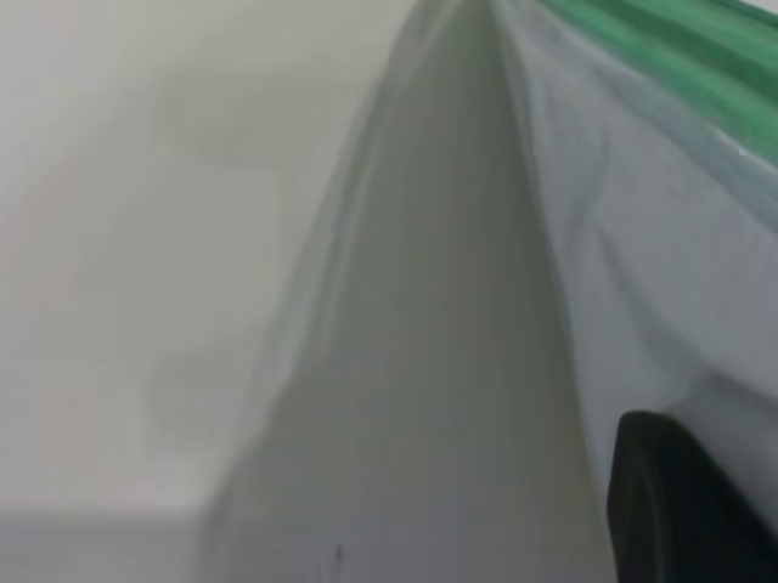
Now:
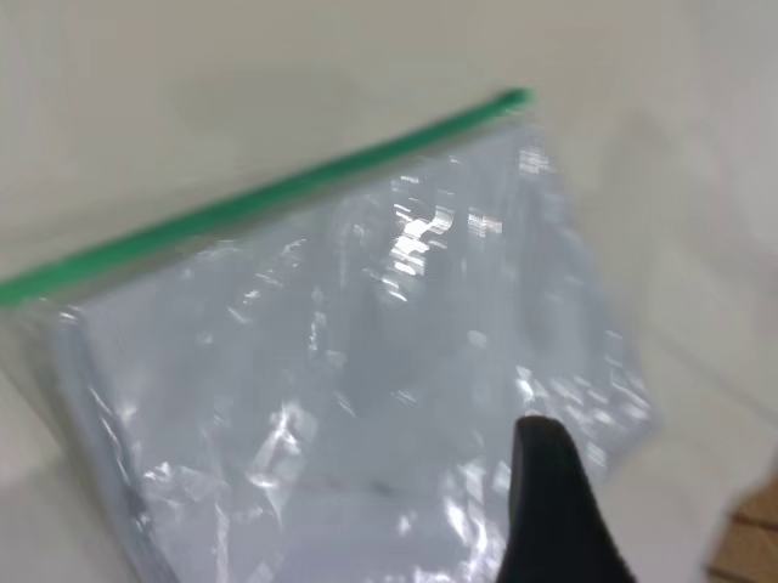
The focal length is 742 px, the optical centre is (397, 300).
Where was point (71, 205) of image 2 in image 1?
out of view
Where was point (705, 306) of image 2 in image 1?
out of view
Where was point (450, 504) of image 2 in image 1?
out of view
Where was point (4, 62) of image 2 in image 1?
out of view
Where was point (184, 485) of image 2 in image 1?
out of view
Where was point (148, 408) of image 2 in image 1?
out of view
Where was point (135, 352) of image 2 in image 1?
out of view
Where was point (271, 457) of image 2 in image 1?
out of view
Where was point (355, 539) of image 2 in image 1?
out of view
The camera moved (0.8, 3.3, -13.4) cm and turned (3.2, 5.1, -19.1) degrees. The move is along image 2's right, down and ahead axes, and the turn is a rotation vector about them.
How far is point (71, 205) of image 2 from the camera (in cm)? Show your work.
Same point in image 1: out of view, so can't triangulate
Depth ~ 29.9 cm
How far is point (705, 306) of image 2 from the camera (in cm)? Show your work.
Same point in image 1: out of view, so can't triangulate
Depth ~ 50.6 cm
